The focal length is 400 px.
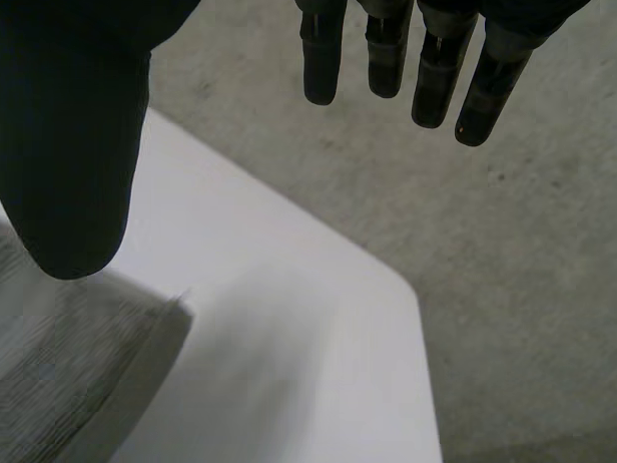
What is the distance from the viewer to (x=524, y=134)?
53.8cm

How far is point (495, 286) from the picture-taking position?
62.4 cm

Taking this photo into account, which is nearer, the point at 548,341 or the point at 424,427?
the point at 424,427

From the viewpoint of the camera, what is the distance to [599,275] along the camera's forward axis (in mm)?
588

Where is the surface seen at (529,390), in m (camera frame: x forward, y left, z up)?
(0.681, -0.385, -0.277)

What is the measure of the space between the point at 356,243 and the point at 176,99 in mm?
357

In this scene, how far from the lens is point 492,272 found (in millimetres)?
616

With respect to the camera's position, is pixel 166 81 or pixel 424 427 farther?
pixel 166 81

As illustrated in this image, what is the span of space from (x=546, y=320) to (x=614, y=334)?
0.339 ft

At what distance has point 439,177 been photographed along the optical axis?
1.898ft

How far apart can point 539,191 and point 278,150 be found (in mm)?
384

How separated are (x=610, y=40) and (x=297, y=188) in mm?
446

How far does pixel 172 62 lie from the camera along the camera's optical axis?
585 mm

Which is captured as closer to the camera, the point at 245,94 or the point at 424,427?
the point at 424,427

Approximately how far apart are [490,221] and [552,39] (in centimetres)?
24.9

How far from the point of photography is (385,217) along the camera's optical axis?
614mm

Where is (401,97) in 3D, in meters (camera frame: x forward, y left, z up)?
(0.547, -0.129, 0.186)

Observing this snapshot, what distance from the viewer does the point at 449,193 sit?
1.917 ft

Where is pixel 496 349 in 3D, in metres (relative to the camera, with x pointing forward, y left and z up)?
(0.664, -0.318, -0.199)

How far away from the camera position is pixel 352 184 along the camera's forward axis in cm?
60.5

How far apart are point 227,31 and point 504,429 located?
0.821 meters
